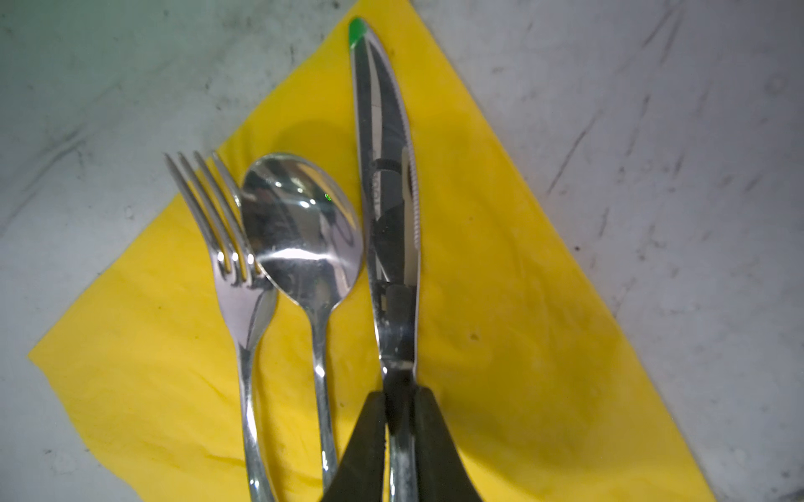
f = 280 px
<question>In pixel coordinates with the origin at the top-left and y increasing downward, which has the smaller y value: the knife at (387, 174) or the fork at (243, 304)?
A: the fork
B: the knife</question>
<answer>B: the knife</answer>
<question>To approach the knife at (387, 174) from the side away from the fork at (243, 304), do I come in from the right or left, in the camera view?
A: left
B: right</question>
<answer>B: right</answer>
<question>Which vertical edge of the picture, left or right, is nearest to the fork at (243, 304)?
A: left
B: right</question>
<answer>A: left</answer>
